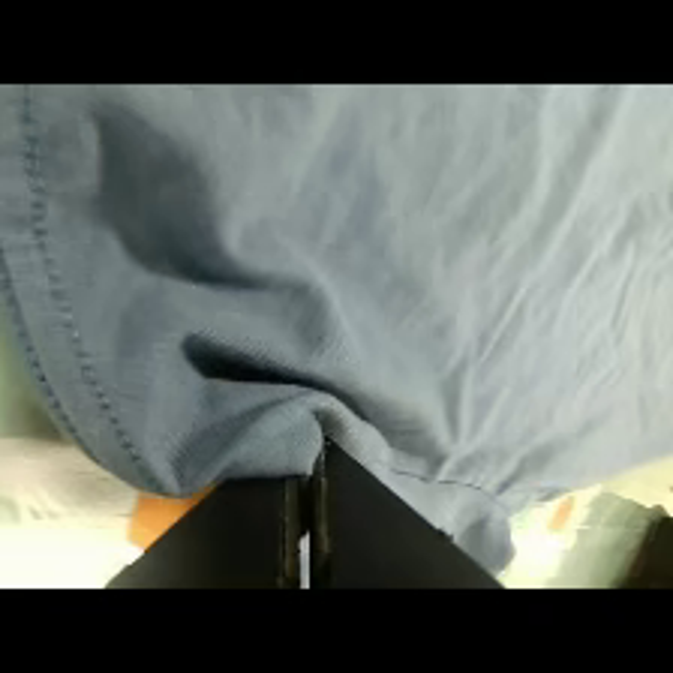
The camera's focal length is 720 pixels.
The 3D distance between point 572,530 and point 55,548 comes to 0.371 meters.
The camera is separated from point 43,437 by 0.146 meters.
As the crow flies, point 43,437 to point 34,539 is 0.027 meters.
